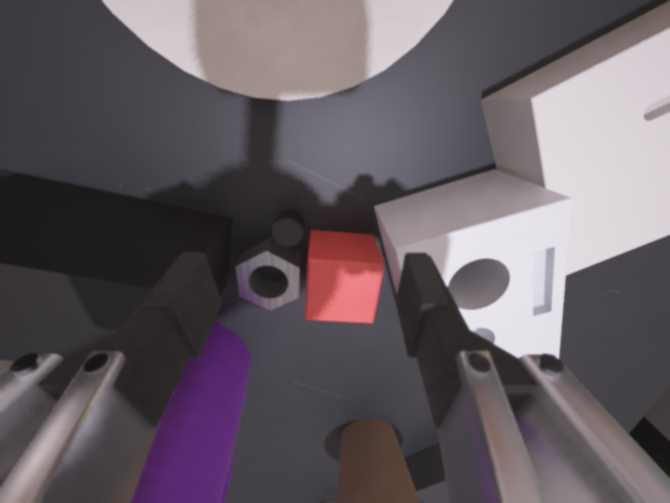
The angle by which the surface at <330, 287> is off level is 0 deg.
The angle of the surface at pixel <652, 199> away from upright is 90 deg.
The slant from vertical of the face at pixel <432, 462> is 0 deg.
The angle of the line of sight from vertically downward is 27 deg.
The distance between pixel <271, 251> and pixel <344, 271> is 2 inches.
